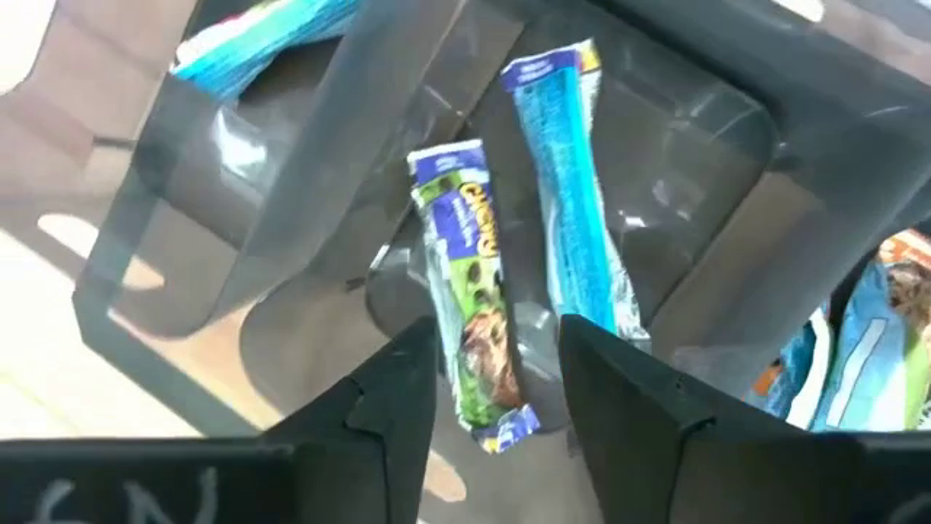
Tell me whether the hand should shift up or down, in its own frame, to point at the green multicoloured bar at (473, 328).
Down.
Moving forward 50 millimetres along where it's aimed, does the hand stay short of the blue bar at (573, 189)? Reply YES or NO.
YES.
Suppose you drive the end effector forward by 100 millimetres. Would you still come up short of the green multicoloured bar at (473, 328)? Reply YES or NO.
NO.
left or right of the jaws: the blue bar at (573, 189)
Right.
